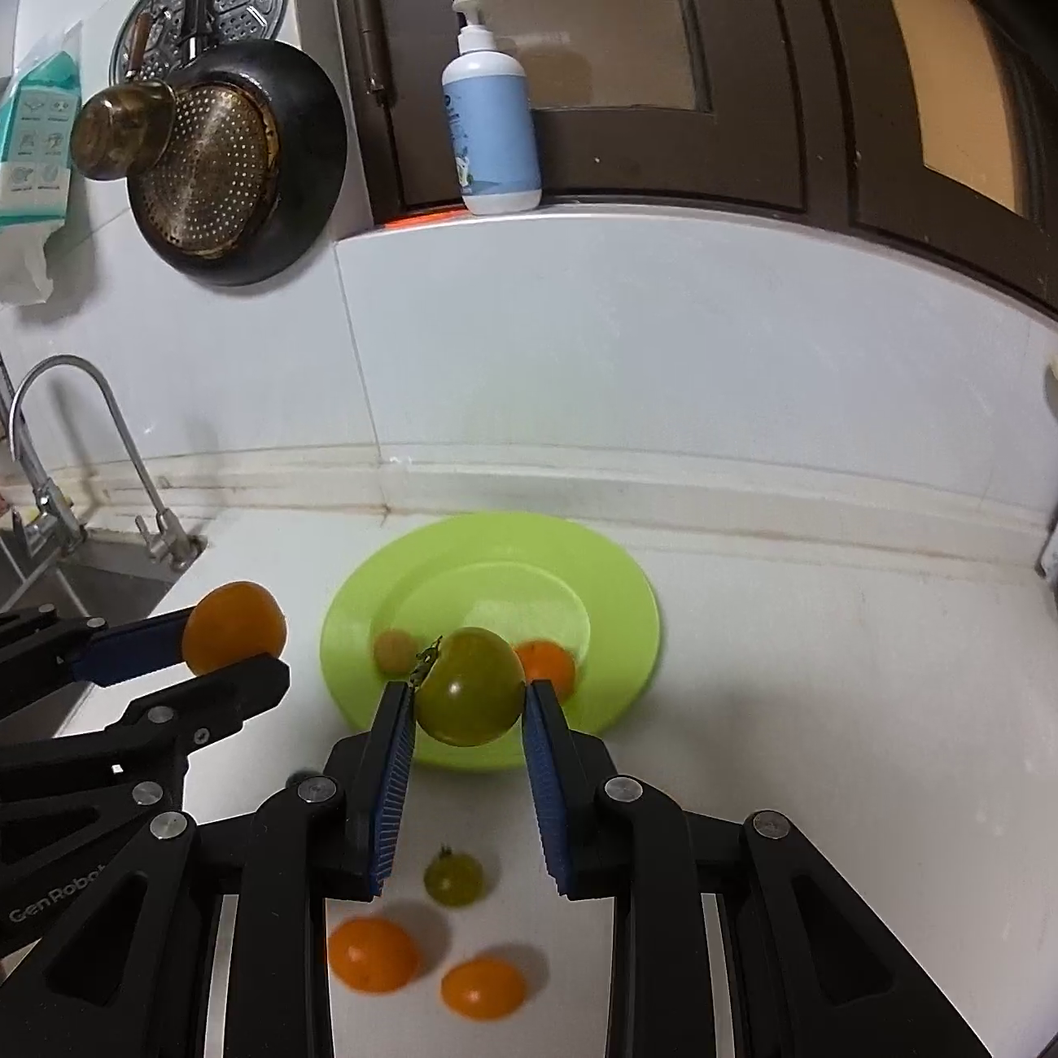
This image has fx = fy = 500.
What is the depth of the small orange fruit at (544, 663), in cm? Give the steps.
True span ≈ 3.8 cm
Opposite edges: (515, 646), (575, 682)
Apparent span = √((575 - 515)² + (682 - 646)²) = 70 px
Distance from the camera = focal length × true span / apparent span = 500 × 3.8 / 70 = 27.1 cm
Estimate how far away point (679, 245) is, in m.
0.261
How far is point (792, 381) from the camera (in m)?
0.294
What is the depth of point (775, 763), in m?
0.224
